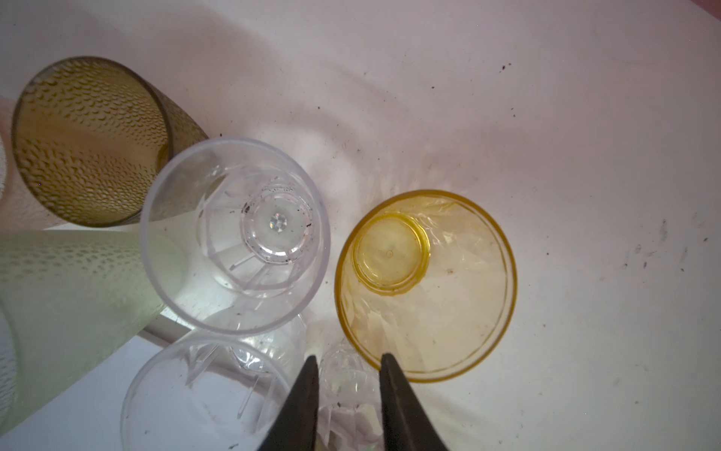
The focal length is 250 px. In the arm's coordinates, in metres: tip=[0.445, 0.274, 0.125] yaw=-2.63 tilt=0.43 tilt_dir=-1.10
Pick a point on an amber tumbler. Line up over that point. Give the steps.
Amber tumbler: at (98, 129)
Going straight down, the gripper lands at: (341, 340)
Error right in the image ≈ -0.141 m
Error up in the image ≈ 0.101 m
Image right, in the arm's axes = (cos(yaw), sin(yaw)) = (cos(-2.63), sin(-2.63)) = (-0.872, -0.490)
Image up, in the arm's axes = (-sin(yaw), cos(yaw)) = (0.490, -0.872)
Move = error right × image right + error up × image up = -0.141 × (-0.872, -0.490) + 0.101 × (0.490, -0.872) = (0.172, -0.019) m
Target = tip + move = (0.445, 0.274) + (0.172, -0.019) = (0.617, 0.255) m
Length of the move = √(0.172² + (-0.019)²) = 0.173 m
Already lined up (within 0.02 m)? 0.173 ≥ 0.02, so no
